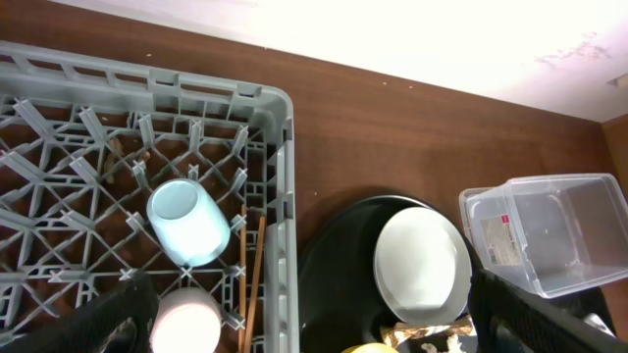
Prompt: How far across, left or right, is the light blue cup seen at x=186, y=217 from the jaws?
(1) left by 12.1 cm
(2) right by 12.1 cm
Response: 1

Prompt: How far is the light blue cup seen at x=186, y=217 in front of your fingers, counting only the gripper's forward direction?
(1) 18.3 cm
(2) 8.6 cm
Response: 1

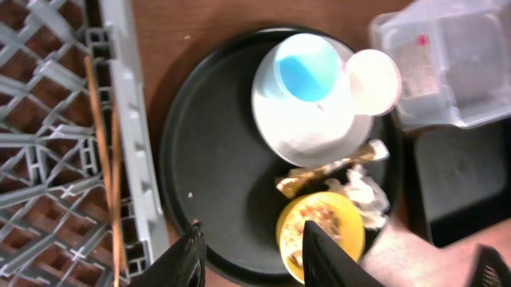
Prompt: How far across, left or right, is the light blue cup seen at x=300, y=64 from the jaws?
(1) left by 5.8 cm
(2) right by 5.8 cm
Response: 2

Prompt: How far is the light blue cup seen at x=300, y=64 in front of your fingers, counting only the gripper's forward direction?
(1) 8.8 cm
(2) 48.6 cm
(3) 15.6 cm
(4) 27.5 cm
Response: 4

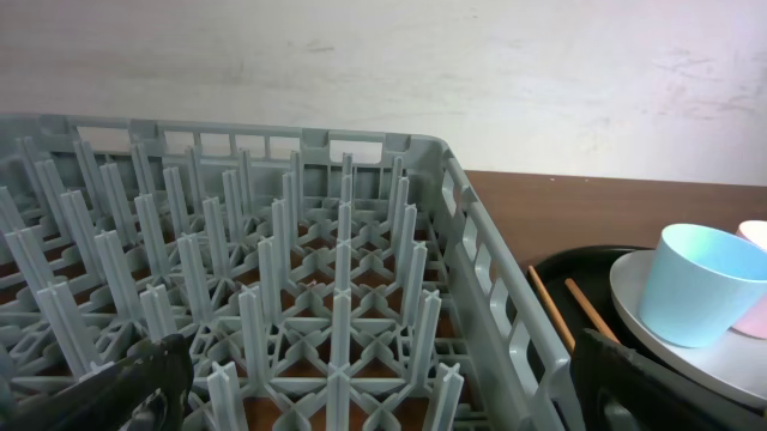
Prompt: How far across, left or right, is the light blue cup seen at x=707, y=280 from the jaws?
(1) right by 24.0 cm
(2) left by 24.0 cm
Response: 1

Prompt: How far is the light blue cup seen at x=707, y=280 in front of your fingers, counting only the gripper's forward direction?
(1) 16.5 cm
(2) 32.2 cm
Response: 1

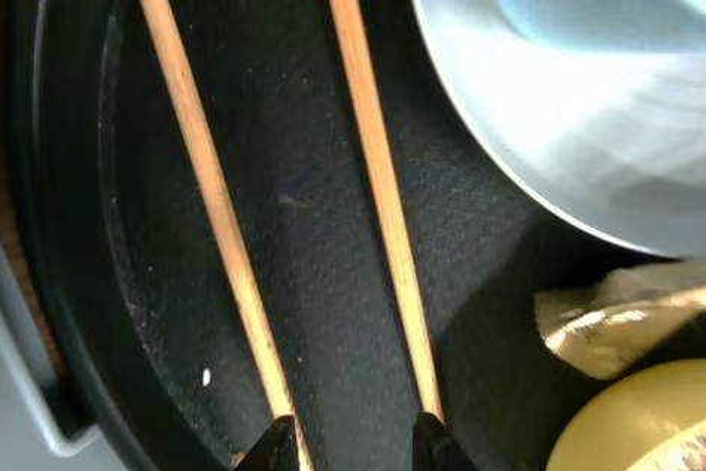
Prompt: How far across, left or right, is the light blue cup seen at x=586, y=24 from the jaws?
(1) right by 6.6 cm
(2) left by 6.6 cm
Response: 1

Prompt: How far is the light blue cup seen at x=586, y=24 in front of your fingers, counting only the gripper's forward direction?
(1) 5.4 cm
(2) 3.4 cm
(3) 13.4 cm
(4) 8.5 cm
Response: 4

